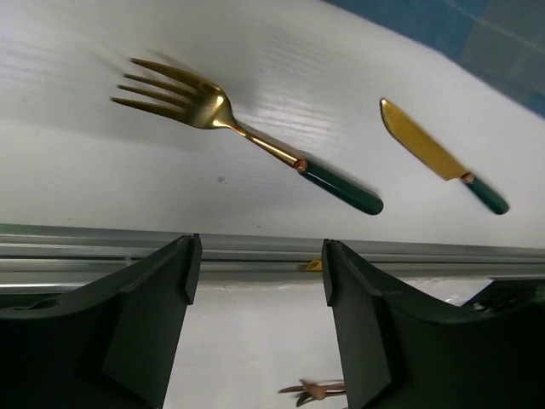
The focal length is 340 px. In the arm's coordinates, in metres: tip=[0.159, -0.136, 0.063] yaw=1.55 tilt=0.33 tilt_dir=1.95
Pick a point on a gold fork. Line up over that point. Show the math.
Gold fork: pixel (206, 108)
Going straight down, the gripper lands at: (231, 169)
Error right in the image: about -0.009 m
Error up in the image: about 0.040 m
Image right, in the arm's axes = (cos(yaw), sin(yaw)) = (cos(1.55), sin(1.55)) = (0.021, 1.000)
Image up, in the arm's axes = (-sin(yaw), cos(yaw)) = (-1.000, 0.021)
Move = error right * image right + error up * image up = -0.009 * (0.021, 1.000) + 0.040 * (-1.000, 0.021) = (-0.040, -0.008) m
New position = tip + move = (0.159, -0.136) + (-0.040, -0.008) = (0.119, -0.144) m
Distance to move = sqrt((-0.040)^2 + (-0.008)^2) = 0.041 m
Lined up to begin with (within 0.02 m)? 0.041 >= 0.02, so no
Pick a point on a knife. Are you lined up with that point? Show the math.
Knife: pixel (438, 153)
Going straight down, the gripper lands at: (231, 169)
Error right in the image: about 0.143 m
Error up in the image: about -0.015 m, after correcting for the viewing angle (in raw pixels, the point is above the landing spot)
Image right, in the arm's axes = (cos(yaw), sin(yaw)) = (cos(1.55), sin(1.55)) = (0.021, 1.000)
Image up, in the arm's axes = (-sin(yaw), cos(yaw)) = (-1.000, 0.021)
Move = error right * image right + error up * image up = 0.143 * (0.021, 1.000) + (-0.015) * (-1.000, 0.021) = (0.018, 0.143) m
New position = tip + move = (0.159, -0.136) + (0.018, 0.143) = (0.177, 0.007) m
Distance to move = sqrt(0.018^2 + 0.143^2) = 0.144 m
Lined up (within 0.02 m)? 0.144 >= 0.02, so no
